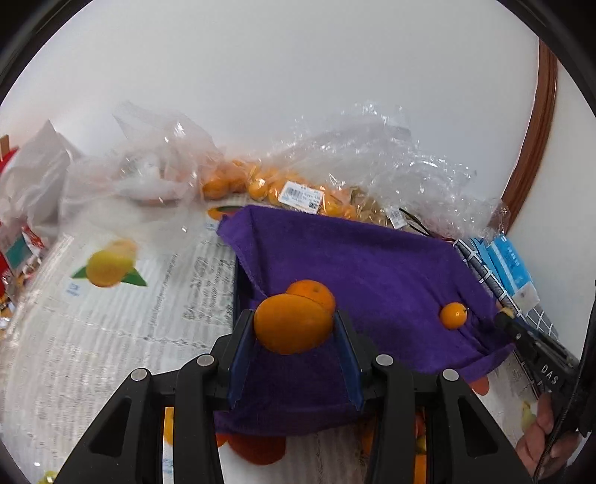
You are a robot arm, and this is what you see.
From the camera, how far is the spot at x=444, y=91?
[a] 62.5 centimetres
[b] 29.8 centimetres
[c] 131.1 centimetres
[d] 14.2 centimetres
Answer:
b
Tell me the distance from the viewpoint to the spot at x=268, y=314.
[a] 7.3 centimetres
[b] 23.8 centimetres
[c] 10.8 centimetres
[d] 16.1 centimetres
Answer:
c
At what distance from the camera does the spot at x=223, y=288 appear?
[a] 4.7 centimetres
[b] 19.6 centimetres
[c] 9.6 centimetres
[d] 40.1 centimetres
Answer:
b
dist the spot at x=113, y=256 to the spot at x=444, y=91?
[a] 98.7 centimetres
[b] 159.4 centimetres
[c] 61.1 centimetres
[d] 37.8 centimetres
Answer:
c
